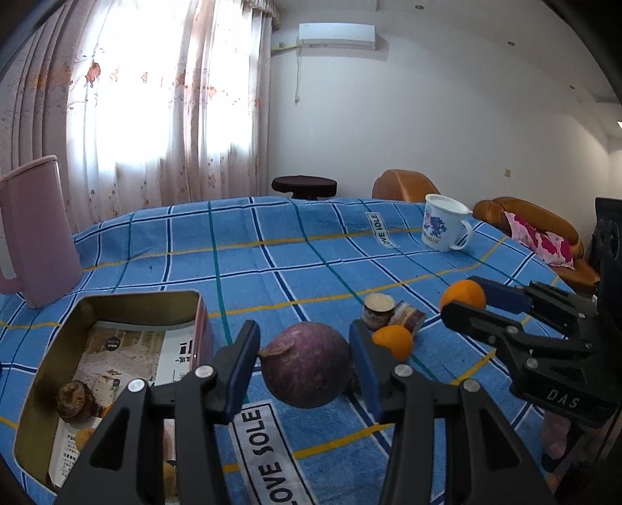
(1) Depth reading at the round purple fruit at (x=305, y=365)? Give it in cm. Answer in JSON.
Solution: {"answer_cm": 10.1}
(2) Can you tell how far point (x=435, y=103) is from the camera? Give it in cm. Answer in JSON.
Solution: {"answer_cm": 178.4}
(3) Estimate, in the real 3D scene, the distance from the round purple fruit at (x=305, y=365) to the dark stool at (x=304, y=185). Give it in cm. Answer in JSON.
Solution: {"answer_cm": 201.9}
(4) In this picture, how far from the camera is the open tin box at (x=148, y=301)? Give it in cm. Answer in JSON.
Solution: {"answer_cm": 19.0}
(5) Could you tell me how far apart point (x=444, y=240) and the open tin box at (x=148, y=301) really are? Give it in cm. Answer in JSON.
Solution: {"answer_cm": 49.1}
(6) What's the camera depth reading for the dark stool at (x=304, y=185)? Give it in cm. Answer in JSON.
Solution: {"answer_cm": 198.0}
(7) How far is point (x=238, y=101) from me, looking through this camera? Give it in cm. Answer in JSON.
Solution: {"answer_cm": 163.9}
